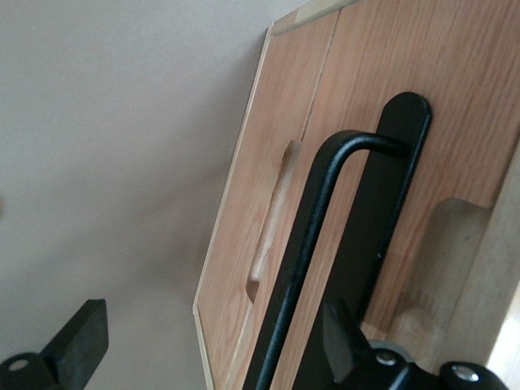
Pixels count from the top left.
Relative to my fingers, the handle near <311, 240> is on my right.
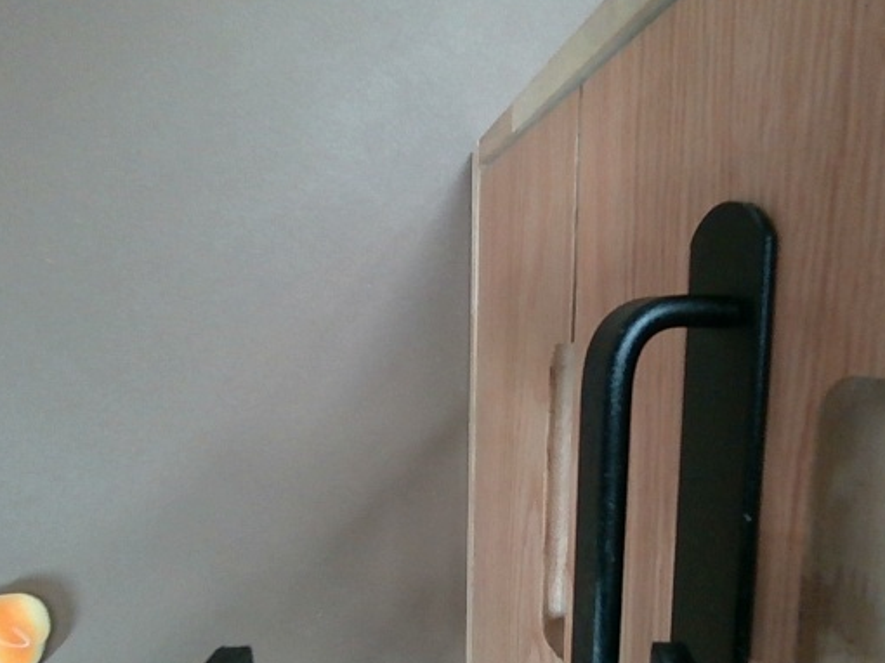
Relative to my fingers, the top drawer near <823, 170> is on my right.
